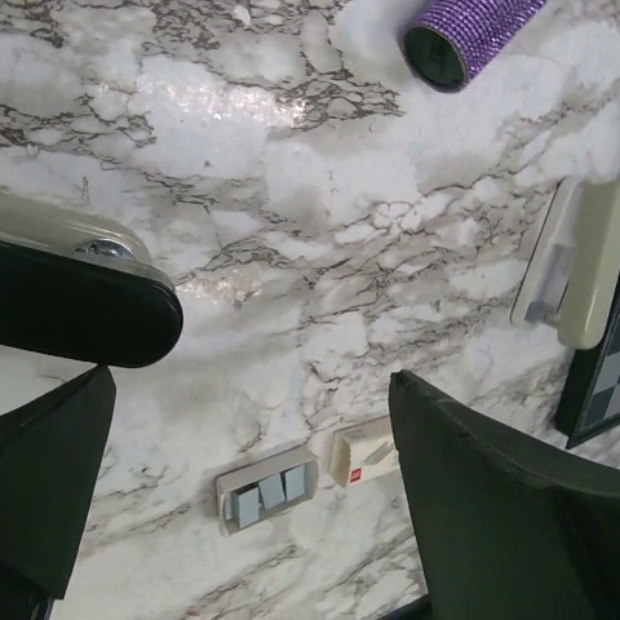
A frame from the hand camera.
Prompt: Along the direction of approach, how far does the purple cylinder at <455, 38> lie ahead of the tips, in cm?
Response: 13.2 cm

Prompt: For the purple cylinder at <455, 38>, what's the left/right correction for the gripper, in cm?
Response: 8.0 cm to the right

